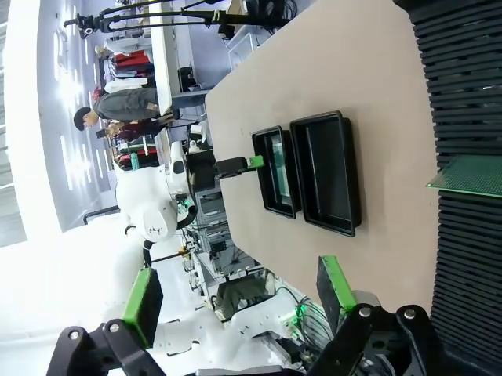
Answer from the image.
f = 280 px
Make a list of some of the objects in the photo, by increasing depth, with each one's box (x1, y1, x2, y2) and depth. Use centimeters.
green circuit board: [427, 155, 502, 197]; 18.3 cm
black ribbed rack: [395, 0, 502, 375]; 19.2 cm
black plastic tray: [290, 111, 361, 237]; 46.8 cm
black plastic tray: [252, 126, 301, 219]; 68.2 cm
black tripod: [64, 0, 289, 39]; 100.6 cm

